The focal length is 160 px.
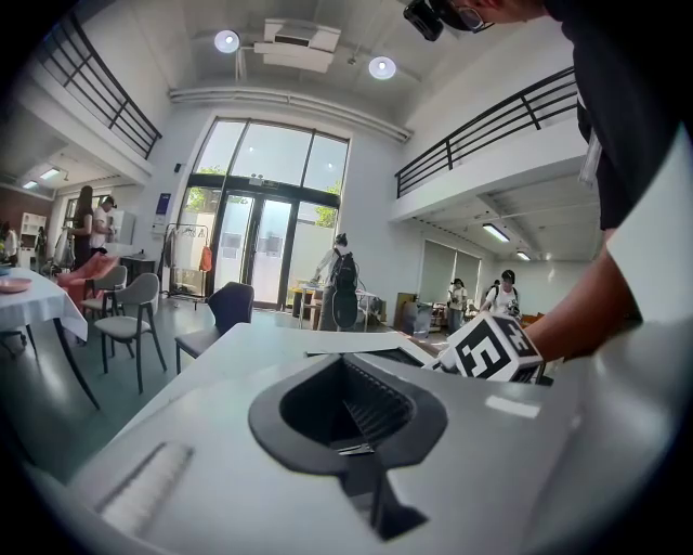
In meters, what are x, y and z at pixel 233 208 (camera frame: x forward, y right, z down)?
(2.907, -2.290, -1.363)

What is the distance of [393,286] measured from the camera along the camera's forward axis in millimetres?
4040

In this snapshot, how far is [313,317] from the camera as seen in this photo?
284.1 centimetres

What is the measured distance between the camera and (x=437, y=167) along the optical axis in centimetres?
262.8

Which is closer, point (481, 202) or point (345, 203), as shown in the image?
point (481, 202)

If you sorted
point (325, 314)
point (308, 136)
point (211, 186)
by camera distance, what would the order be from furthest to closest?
point (308, 136)
point (211, 186)
point (325, 314)

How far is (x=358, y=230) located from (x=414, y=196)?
1.394m

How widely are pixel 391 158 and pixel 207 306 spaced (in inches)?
220.88

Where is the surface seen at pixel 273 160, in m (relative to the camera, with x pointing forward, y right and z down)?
(3.099, -1.573, -2.555)

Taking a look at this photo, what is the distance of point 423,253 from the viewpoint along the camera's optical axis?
4331mm

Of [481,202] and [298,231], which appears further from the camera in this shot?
[298,231]

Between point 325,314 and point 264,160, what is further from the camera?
point 264,160

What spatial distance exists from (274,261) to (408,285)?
133.41 inches

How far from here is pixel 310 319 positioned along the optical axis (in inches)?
123.73

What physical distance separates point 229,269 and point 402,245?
407.6 centimetres

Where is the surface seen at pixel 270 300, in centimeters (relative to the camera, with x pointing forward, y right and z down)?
(334.6, -158.1, 58.7)

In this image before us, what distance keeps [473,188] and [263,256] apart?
3.871 metres

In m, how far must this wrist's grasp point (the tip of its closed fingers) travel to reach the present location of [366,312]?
2.923

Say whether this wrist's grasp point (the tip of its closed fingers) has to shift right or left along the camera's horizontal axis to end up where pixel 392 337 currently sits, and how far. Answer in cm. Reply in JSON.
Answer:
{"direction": "right", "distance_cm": 22.3}

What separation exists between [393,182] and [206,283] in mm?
4967

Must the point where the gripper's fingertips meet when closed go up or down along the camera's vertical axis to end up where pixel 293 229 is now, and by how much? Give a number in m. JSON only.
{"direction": "up", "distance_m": 1.011}

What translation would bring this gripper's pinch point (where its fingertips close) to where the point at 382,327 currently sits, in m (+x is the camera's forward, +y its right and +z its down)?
(3.389, 0.881, 1.160)

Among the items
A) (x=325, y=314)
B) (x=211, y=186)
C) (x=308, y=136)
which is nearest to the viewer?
(x=325, y=314)

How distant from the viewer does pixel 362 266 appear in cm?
370.9

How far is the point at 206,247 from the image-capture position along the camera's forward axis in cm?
245.9

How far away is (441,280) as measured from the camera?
4.658m

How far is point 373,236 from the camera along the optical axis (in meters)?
3.747
